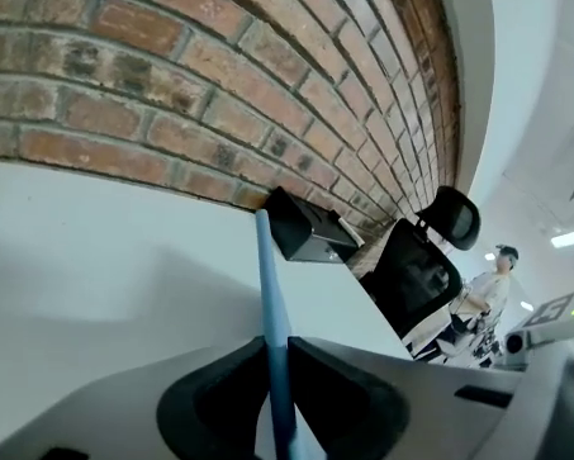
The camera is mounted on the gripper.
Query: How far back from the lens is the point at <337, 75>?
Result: Approximately 297mm.
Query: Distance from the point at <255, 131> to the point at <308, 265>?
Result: Approximately 275mm.
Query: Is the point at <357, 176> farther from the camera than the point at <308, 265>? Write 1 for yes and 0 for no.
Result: 1
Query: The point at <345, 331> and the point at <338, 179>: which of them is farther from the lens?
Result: The point at <338, 179>.
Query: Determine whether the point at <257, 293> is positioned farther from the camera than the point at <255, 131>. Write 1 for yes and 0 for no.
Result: 0
